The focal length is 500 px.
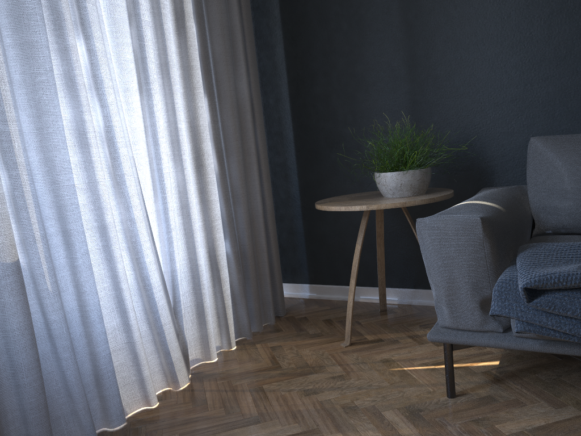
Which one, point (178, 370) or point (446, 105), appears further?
point (446, 105)

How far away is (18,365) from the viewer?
142cm

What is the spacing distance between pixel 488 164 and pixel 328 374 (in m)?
1.21

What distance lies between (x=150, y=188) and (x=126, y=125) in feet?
0.81

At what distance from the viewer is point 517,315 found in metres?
1.40

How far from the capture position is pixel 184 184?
2.02 meters

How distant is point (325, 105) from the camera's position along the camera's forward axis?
2.67m

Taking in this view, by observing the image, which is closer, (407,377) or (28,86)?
(28,86)

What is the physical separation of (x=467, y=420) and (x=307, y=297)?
1499 millimetres

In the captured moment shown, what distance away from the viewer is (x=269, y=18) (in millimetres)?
2745

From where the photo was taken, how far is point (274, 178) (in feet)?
9.55

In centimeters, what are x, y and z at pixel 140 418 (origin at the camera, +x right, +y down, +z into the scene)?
(-51, 66, 172)

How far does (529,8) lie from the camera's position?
6.95 ft

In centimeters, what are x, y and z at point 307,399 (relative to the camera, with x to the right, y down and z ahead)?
(6, 59, 172)

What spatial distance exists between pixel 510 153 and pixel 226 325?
4.85 feet

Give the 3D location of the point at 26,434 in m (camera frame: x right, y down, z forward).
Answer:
(-0.76, 0.60, 1.45)

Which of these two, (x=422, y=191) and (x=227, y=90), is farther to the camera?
(x=227, y=90)

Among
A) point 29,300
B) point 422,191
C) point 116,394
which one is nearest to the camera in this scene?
point 29,300

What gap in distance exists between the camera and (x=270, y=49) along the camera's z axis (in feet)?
9.10

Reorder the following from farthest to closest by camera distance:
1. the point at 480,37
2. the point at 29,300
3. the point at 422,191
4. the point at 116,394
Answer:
the point at 480,37
the point at 422,191
the point at 116,394
the point at 29,300

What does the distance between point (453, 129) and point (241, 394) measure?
4.98 feet

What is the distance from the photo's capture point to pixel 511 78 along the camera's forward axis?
2.20m

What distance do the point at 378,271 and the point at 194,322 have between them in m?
0.92
